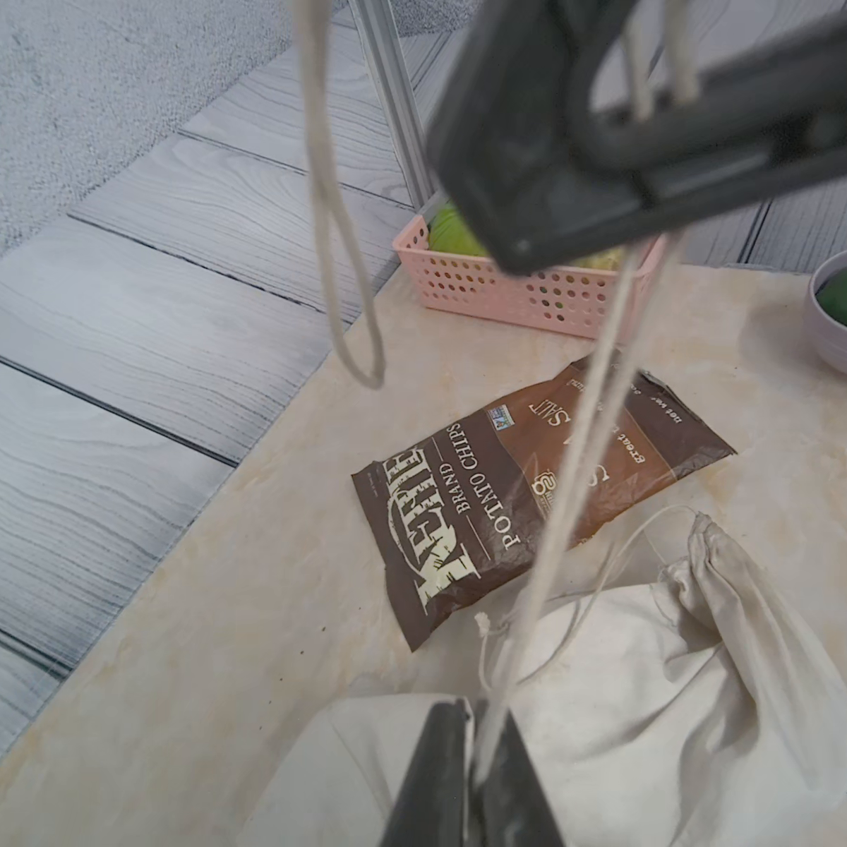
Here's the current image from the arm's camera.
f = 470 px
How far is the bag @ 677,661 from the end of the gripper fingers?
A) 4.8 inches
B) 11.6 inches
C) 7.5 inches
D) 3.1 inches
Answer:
C
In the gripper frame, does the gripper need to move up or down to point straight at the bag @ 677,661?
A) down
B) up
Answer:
A
